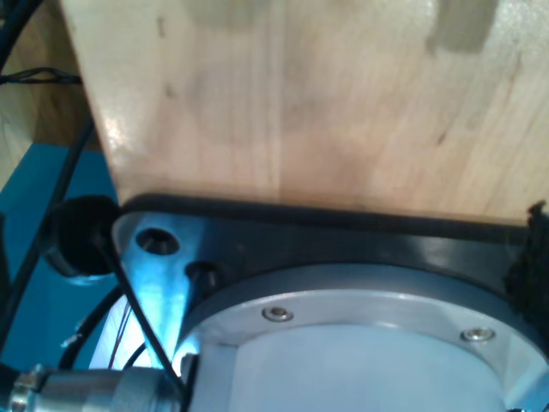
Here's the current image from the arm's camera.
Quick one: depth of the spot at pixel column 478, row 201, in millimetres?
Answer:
127 millimetres
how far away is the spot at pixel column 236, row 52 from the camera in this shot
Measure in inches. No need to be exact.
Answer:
4 inches
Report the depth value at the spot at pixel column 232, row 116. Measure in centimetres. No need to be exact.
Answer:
12 centimetres
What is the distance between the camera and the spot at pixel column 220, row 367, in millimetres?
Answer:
150 millimetres
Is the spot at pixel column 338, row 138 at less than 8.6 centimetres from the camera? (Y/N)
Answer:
N
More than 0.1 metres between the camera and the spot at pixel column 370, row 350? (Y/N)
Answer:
Y
